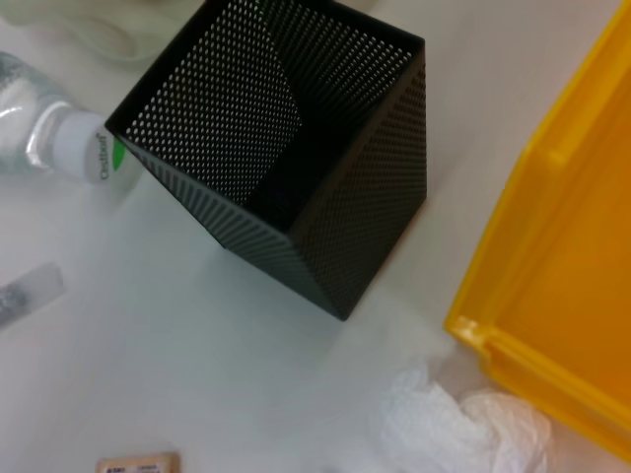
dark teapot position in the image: no dark teapot in this image
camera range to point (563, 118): 15 centimeters
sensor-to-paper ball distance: 20 centimeters
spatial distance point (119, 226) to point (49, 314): 5 centimeters
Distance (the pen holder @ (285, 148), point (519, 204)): 15 centimeters
